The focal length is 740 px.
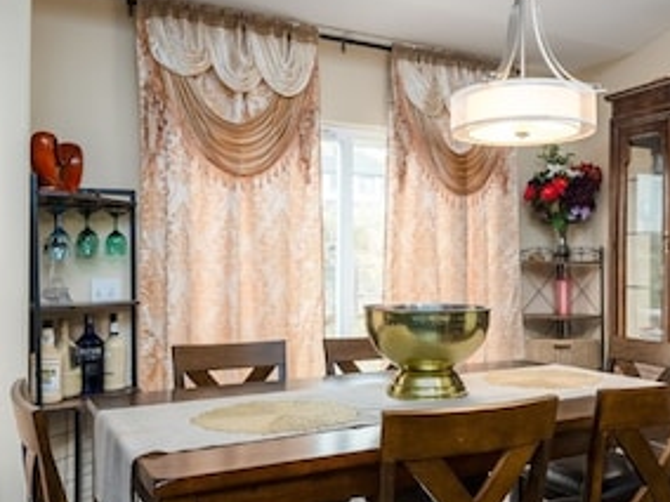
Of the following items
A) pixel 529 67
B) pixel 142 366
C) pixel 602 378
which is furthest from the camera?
pixel 529 67

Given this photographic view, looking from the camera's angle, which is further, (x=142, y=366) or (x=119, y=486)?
(x=142, y=366)

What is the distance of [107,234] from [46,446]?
6.19 ft

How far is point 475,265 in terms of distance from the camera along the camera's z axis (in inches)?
157

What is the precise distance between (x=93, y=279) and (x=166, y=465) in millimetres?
1903

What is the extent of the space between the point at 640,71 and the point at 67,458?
11.1 feet

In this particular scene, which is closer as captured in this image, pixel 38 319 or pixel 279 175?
pixel 38 319

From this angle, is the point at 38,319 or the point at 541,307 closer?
the point at 38,319

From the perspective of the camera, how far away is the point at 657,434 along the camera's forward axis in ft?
9.92

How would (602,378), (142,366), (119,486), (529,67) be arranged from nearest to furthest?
(119,486), (602,378), (142,366), (529,67)

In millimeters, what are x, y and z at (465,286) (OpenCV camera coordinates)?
(726, 196, 3954)

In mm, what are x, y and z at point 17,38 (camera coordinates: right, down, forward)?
(-1038, -707, 2715)

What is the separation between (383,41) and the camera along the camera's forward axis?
12.7 feet

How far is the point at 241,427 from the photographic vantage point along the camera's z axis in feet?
6.02

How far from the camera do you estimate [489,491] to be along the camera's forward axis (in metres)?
1.47

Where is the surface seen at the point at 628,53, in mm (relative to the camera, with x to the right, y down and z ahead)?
(1639, -1102, 3942)

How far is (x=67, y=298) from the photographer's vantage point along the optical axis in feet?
10.4

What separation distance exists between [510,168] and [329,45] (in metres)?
1.19

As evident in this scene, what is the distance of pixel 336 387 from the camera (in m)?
2.38

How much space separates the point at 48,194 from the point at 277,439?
160cm

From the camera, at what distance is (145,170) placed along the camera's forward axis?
10.9ft

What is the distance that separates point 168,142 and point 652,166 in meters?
2.17

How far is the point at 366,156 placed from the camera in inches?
156
